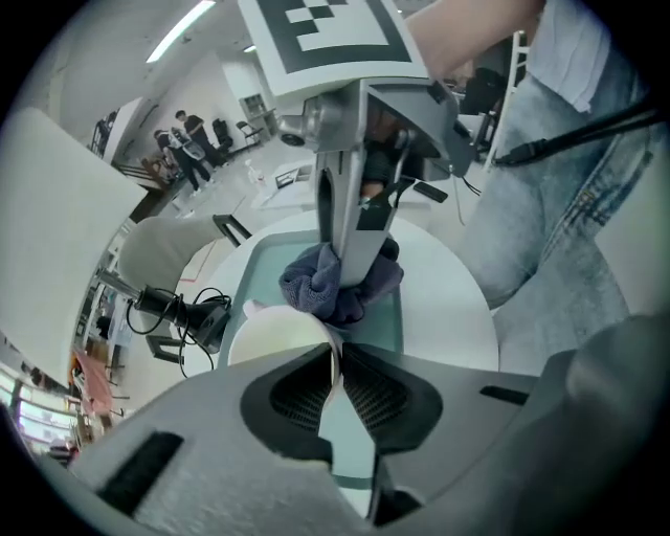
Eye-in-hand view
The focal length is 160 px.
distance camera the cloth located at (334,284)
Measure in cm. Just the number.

9.7

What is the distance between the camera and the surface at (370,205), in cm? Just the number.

7.5

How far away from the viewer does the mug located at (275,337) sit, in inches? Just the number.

5.2

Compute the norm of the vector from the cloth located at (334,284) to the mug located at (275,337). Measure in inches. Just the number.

3.3

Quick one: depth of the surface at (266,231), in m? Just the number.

0.303

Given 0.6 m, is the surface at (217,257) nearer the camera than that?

no

